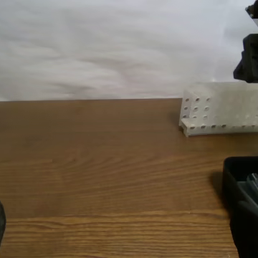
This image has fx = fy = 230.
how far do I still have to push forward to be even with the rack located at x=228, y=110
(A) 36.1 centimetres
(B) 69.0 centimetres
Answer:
(A)
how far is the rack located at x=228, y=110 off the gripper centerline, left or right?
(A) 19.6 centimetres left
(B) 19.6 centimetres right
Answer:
(B)
